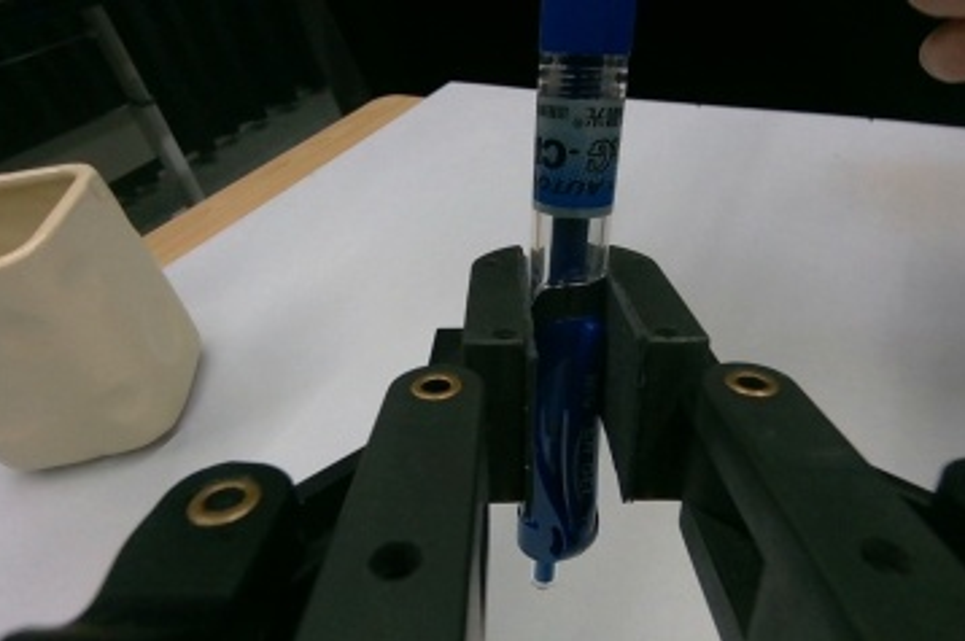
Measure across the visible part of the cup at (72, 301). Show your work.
Physical size ~ 12.8 cm
Edge pixels: (72, 165), (72, 461)
Size in the image = 461 - 165 = 296 px
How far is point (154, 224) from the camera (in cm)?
181.5
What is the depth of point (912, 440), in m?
0.22
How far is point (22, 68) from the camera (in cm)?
161.5
